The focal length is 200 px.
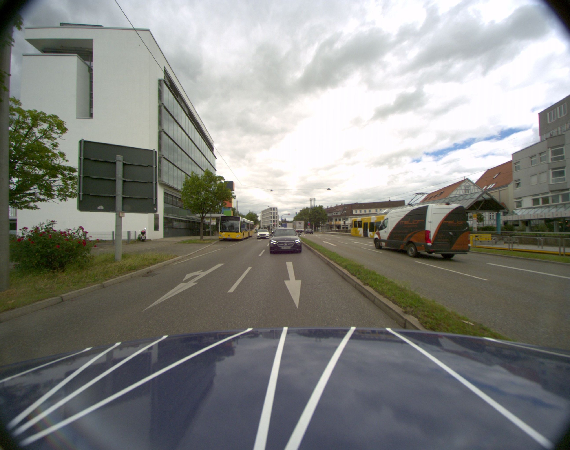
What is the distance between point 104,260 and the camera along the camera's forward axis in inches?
340

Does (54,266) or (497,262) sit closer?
(54,266)

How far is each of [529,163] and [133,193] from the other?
49.7 meters

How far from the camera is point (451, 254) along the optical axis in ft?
25.8

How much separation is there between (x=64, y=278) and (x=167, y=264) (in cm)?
313

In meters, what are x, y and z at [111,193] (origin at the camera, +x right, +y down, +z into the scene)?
(-7.62, -1.49, 8.72)

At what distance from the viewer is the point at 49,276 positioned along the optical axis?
6.21m

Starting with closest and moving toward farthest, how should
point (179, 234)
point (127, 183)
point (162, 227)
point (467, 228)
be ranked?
point (467, 228) → point (127, 183) → point (162, 227) → point (179, 234)

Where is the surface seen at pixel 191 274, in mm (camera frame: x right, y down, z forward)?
(-3520, 1750, 7438)

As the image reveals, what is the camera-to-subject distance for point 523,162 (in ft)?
104

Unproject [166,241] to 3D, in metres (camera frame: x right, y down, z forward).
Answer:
(-12.85, 1.50, 21.46)

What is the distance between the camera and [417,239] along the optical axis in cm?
959

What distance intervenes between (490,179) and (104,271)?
238ft

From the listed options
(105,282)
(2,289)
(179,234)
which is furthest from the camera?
(179,234)

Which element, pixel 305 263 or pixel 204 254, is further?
pixel 204 254

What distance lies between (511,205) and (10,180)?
6703 cm

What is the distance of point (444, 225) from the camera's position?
315 inches

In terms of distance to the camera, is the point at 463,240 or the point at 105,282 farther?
the point at 463,240

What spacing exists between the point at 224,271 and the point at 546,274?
11982 mm

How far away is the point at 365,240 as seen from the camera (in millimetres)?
25166

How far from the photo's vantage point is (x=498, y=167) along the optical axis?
50847 mm

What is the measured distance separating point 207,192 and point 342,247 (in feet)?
48.4

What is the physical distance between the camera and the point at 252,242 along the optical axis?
22480mm
